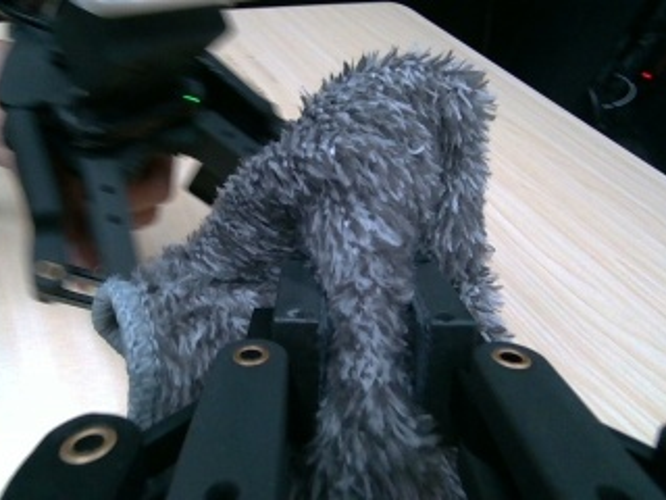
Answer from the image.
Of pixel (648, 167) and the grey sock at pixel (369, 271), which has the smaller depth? the grey sock at pixel (369, 271)
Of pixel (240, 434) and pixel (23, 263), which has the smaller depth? pixel (240, 434)
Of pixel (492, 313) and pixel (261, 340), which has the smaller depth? pixel (261, 340)
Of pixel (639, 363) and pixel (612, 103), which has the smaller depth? pixel (639, 363)
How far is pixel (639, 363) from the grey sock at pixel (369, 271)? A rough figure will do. roughly 0.30 m
